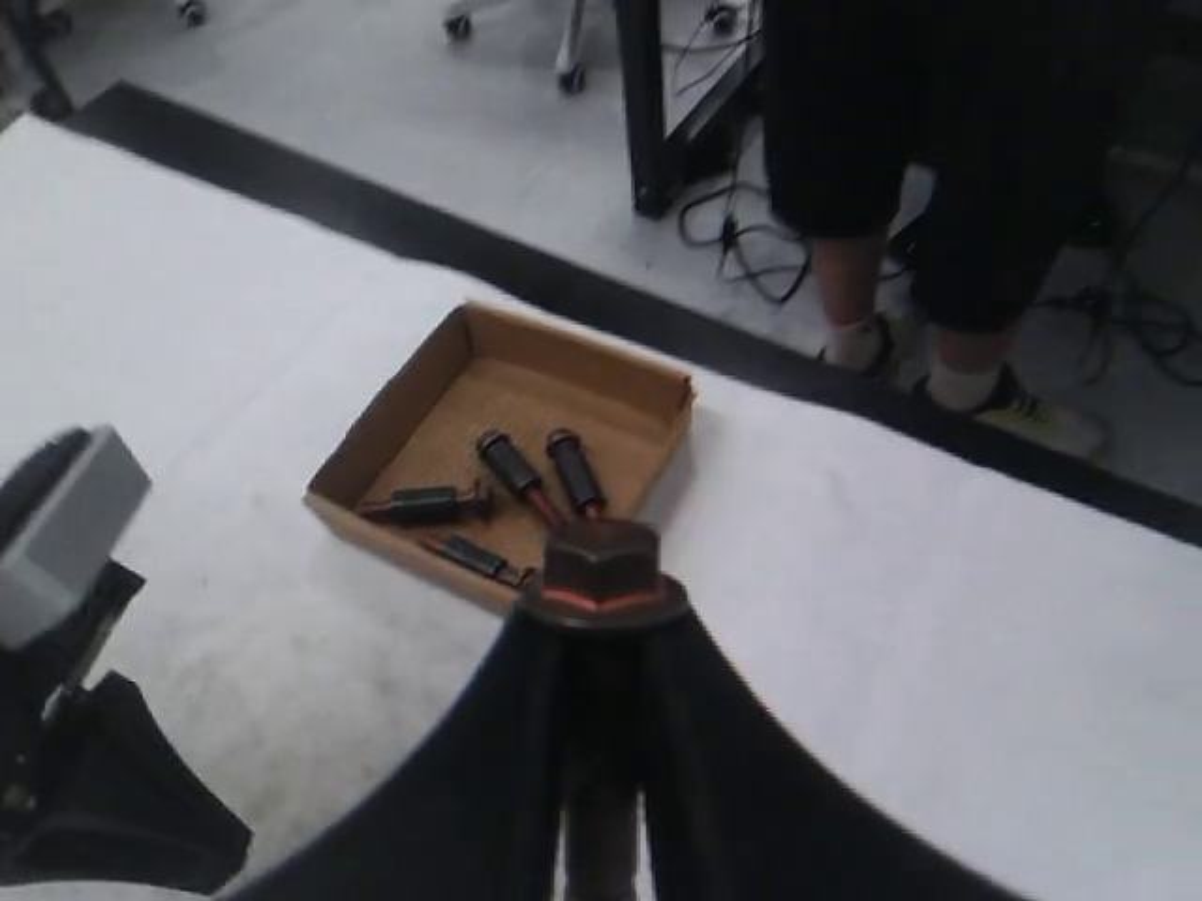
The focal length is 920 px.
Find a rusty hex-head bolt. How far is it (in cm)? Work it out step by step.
Position in the image: (598, 562)
Opposite edges: (545, 563), (658, 563)
Size in pixels = 658 - 545 = 113 px
True size ≈ 1.4 cm
Depth = focal length · true size / size in pixels = 920 · 1.4 / 113 = 11.4 cm
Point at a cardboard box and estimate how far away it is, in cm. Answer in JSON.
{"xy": [511, 374], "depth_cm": 56.6}
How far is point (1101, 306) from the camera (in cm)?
141.2
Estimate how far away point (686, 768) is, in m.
0.080
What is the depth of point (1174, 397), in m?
1.332
